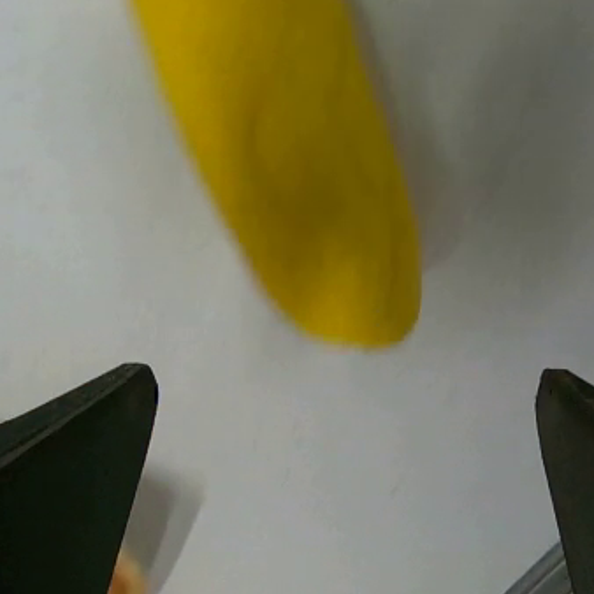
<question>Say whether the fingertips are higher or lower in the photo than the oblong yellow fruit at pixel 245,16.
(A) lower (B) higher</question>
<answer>(A) lower</answer>
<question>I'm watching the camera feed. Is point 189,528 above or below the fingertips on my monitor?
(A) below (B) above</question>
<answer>(A) below</answer>
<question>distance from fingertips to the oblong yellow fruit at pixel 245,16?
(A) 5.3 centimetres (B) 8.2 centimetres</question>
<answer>(B) 8.2 centimetres</answer>
